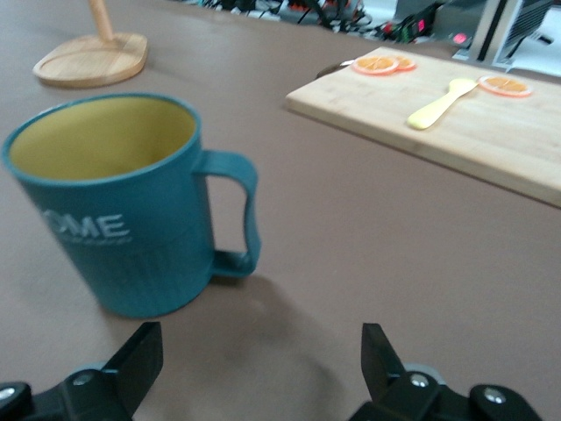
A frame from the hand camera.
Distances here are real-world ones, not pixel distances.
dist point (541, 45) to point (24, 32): 94 centimetres
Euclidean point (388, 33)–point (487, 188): 47 centimetres
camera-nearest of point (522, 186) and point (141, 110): point (141, 110)
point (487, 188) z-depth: 28 centimetres
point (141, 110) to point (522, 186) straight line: 29 centimetres
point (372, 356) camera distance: 13 centimetres
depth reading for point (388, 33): 63 centimetres
